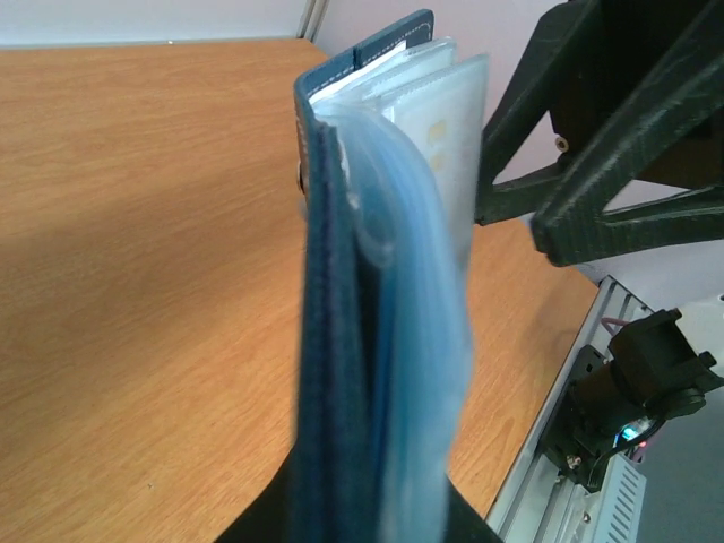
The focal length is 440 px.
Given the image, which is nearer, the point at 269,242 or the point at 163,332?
the point at 163,332

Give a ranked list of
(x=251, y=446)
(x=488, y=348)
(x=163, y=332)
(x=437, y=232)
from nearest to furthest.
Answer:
(x=437, y=232)
(x=251, y=446)
(x=163, y=332)
(x=488, y=348)

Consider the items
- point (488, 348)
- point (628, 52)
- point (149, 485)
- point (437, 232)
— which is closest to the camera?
point (437, 232)

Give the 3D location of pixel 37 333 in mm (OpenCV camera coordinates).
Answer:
(-238, 48, 325)

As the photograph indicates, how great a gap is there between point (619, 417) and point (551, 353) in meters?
0.116

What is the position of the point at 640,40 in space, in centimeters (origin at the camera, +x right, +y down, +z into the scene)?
(8.7, -7.0, 13.5)

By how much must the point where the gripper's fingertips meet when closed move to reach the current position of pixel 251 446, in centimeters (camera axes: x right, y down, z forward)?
(-8.2, 10.2, 24.1)

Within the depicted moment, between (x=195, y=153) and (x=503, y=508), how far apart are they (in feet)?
1.609

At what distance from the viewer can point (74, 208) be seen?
40.5 centimetres

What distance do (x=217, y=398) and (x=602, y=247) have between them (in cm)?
31.4

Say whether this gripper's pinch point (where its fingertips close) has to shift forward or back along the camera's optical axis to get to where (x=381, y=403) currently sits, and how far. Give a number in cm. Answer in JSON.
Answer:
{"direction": "back", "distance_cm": 1.9}

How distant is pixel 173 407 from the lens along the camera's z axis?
331 mm

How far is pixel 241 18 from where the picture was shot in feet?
2.460

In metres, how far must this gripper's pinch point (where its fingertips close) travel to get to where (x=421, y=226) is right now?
0.045

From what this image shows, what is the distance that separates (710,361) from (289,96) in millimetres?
621

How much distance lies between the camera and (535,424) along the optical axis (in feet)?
1.523

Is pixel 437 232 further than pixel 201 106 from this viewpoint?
No

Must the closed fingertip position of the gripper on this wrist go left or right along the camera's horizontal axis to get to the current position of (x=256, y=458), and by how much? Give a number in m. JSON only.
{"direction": "left", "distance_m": 0.077}

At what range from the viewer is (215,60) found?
668mm

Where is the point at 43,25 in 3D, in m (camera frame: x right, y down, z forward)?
(-0.384, -0.296, 0.536)

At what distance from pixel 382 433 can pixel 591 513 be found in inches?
17.93

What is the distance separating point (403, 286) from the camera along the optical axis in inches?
3.18

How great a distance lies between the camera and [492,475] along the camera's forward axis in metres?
0.405

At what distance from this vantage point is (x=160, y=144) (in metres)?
0.505

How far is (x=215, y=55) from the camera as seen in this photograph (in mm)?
678

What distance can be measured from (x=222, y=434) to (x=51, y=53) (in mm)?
507

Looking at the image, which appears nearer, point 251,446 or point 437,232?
point 437,232
